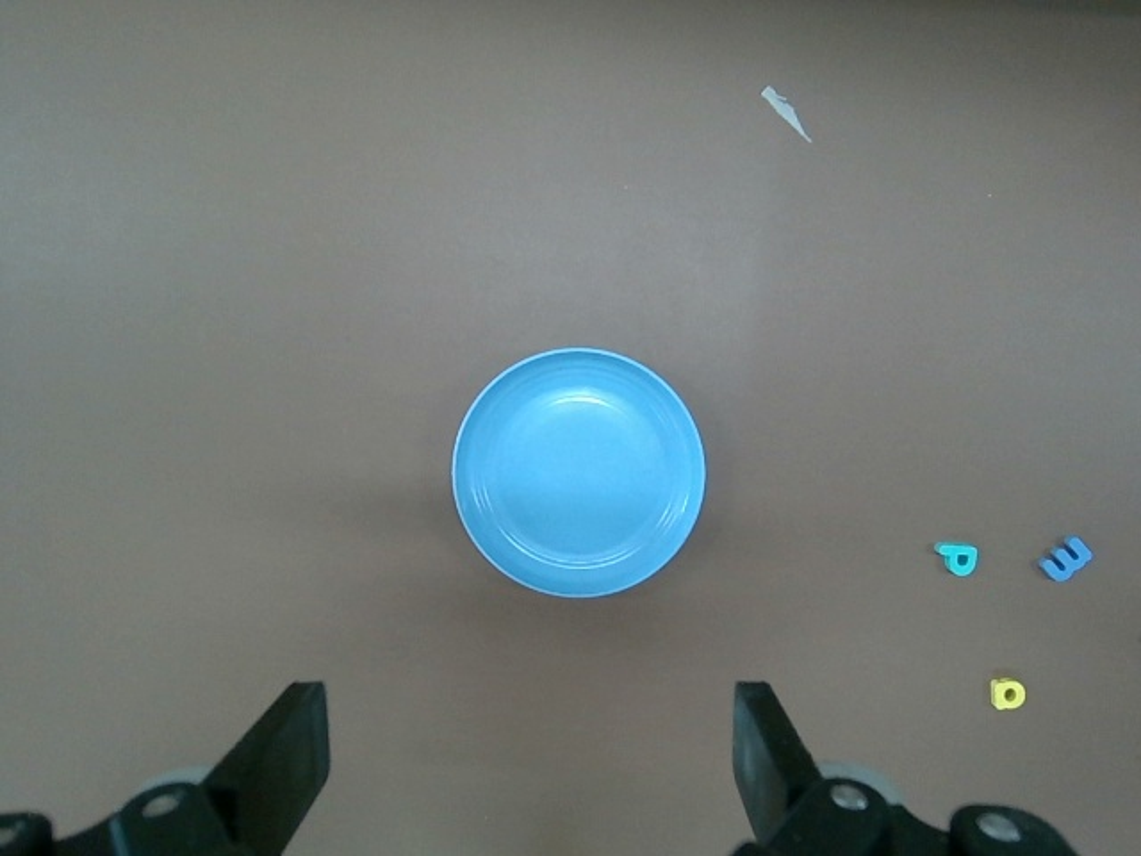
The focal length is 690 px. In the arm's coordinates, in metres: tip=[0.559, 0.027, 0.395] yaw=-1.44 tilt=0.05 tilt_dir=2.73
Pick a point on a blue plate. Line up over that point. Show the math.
Blue plate: pixel (580, 471)
Spot straight below the gripper: (576, 448)
Offset right in the image: about 0.003 m
Offset up in the image: about -0.018 m
Image right, in the arm's axes = (cos(yaw), sin(yaw)) = (cos(-1.44), sin(-1.44)) = (0.130, -0.991)
Image up, in the arm's axes = (-sin(yaw), cos(yaw)) = (0.991, 0.130)
Move = offset right * image right + offset up * image up = 0.003 * (0.130, -0.991) + (-0.018) * (0.991, 0.130) = (-0.017, -0.005) m
Target = tip + move = (0.559, 0.027) + (-0.017, -0.005) = (0.542, 0.022) m
Distance to move = sqrt((-0.017)^2 + (-0.005)^2) = 0.018 m
Lined up already (within 0.02 m)? 0.018 < 0.02, so yes
